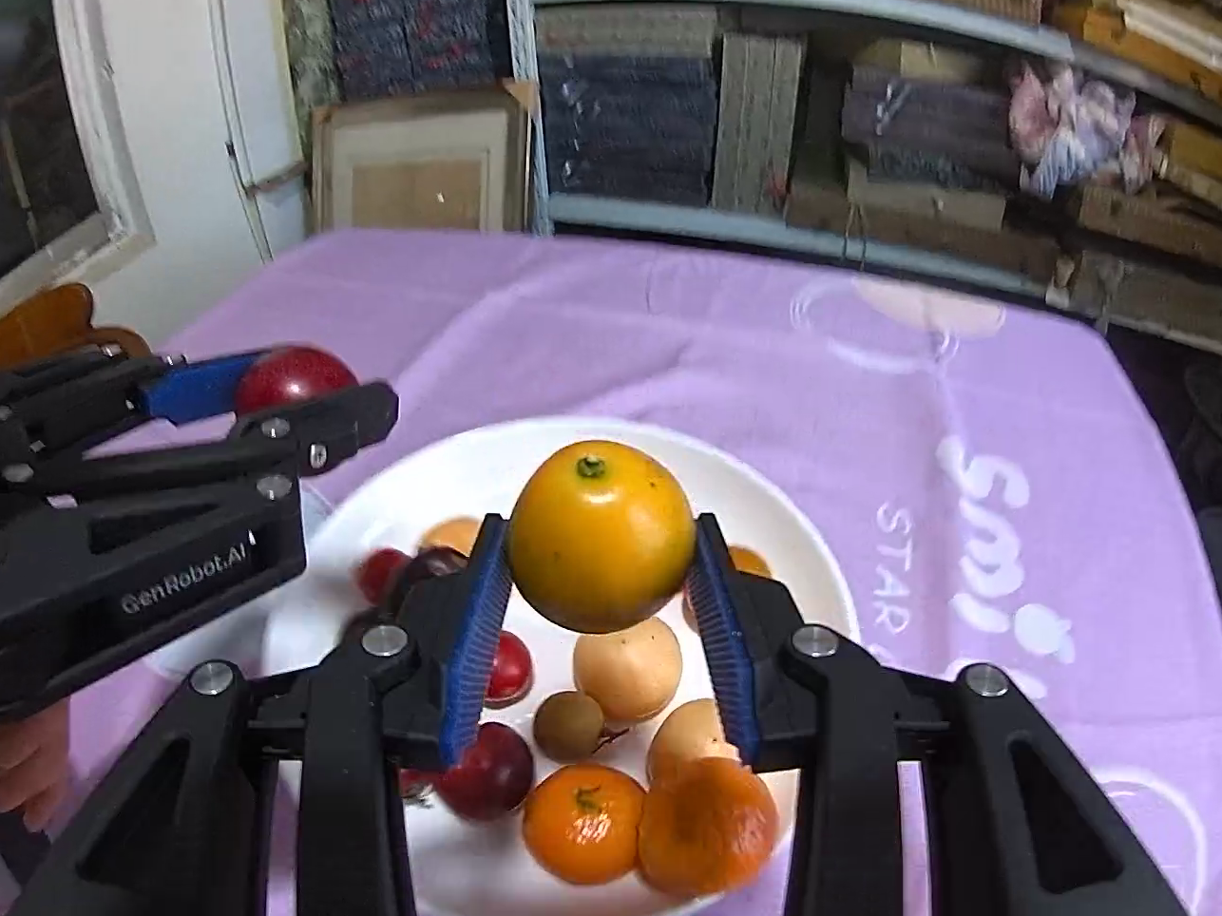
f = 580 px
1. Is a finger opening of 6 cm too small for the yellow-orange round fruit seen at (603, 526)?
no
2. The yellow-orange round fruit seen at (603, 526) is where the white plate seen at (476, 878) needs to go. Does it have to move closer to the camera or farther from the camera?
closer
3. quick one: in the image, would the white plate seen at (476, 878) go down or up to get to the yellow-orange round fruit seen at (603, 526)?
up
